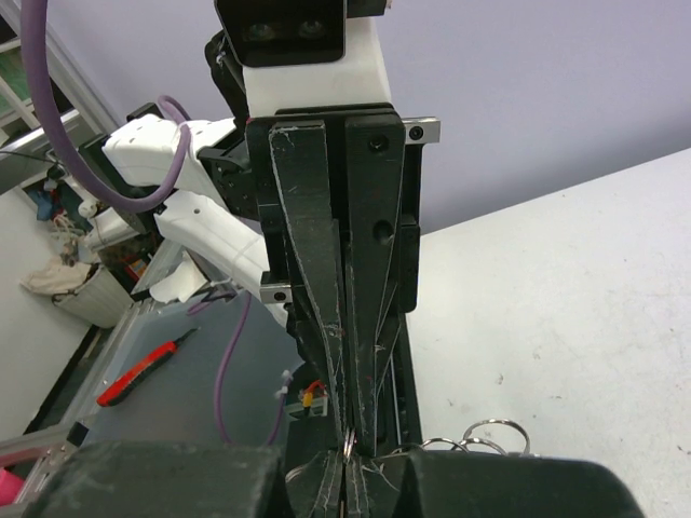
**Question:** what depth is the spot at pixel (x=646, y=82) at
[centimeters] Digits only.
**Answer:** 59.3

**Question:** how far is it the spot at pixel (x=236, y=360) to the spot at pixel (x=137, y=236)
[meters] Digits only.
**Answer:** 0.973

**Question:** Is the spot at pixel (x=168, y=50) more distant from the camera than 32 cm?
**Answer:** yes

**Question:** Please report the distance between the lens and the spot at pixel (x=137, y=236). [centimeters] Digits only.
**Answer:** 142.4

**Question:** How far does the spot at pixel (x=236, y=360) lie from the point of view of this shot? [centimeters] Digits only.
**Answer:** 64.1

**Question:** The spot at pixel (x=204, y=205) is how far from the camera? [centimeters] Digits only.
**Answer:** 46.9

